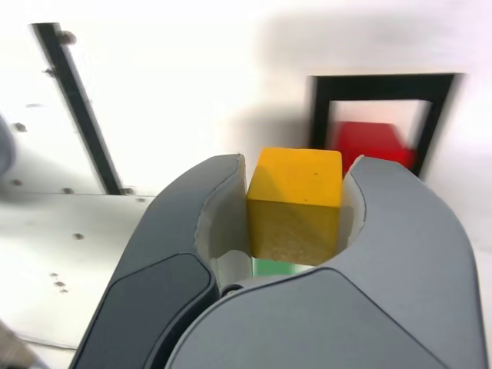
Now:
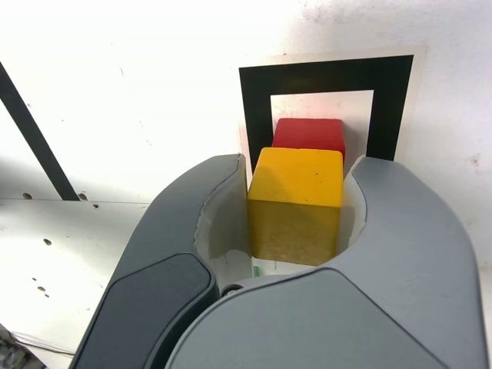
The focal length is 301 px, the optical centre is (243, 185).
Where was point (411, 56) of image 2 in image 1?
[461, 73]
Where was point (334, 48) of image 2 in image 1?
[399, 63]
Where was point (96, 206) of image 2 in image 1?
[141, 200]
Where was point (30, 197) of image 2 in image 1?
[70, 192]
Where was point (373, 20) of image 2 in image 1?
[436, 42]
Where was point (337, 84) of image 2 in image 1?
[395, 94]
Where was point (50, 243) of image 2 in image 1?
[81, 237]
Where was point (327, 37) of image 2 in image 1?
[394, 54]
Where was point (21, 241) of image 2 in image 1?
[49, 236]
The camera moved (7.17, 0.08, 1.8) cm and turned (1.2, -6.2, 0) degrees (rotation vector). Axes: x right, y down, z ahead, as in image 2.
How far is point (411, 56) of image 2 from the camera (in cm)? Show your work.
Match in image 1: (461, 73)
Lens distortion: small
Corrected for the turn = (461, 73) rotated by (-1.2, 6.2, 0) degrees = (513, 70)
Shift in x = 513 - 411 = 102 px
Pixels from centre = 513 - 243 = 270 px
Depth = (focal length * move right - pixels from centre * move ahead) / shift = (301 * 7.17 - 270 * 1.8) / 102 = (2158.17 - 486) / 102 = 1672.17 / 102 = 16.4 cm
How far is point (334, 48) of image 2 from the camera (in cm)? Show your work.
Match in image 1: (399, 63)
Lens distortion: small
Corrected for the turn = (399, 63) rotated by (-1.2, 6.2, 0) degrees = (441, 63)
Shift in x = 441 - 334 = 107 px
Pixels from centre = 441 - 243 = 198 px
Depth = (focal length * move right - pixels from centre * move ahead) / shift = (301 * 7.17 - 198 * 1.8) / 107 = (2158.17 - 356.4) / 107 = 1801.77 / 107 = 16.8 cm
